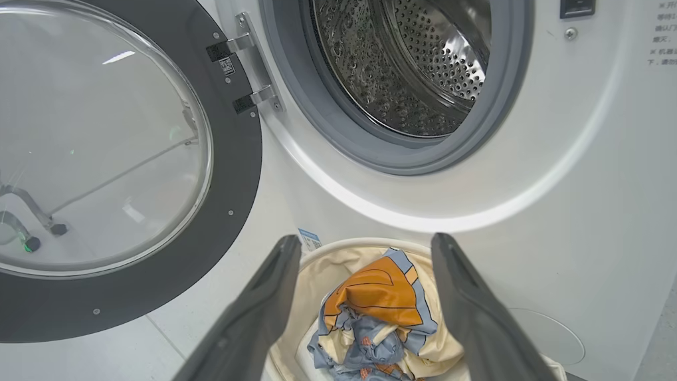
Question: Can you tell how far the spot at pixel [155, 303] is from the camera (meters)? Return JSON.
Answer: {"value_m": 0.521}

Question: Need the closer of the spot at pixel [631, 6] and the spot at pixel [126, 155] to the camera. Return JSON.
Answer: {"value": "spot at pixel [631, 6]"}

Question: How far away from the viewer does the spot at pixel [577, 38] sit (meters)? Return JSON.
Answer: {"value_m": 0.230}

Question: Need depth of the spot at pixel [293, 360] from the camera. (Unit: meters) Return JSON.
Answer: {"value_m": 0.449}

Question: Find the depth of the spot at pixel [275, 270]. (Unit: meters) Return JSON.
Answer: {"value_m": 0.089}

Question: What's the straight distance from the spot at pixel [577, 38] over to the spot at pixel [275, 270] (meters)? Return JSON.
Answer: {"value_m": 0.277}

Question: Estimate the distance from the camera to the spot at pixel [209, 57]. (Unit: meters) Return JSON.
Answer: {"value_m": 0.459}

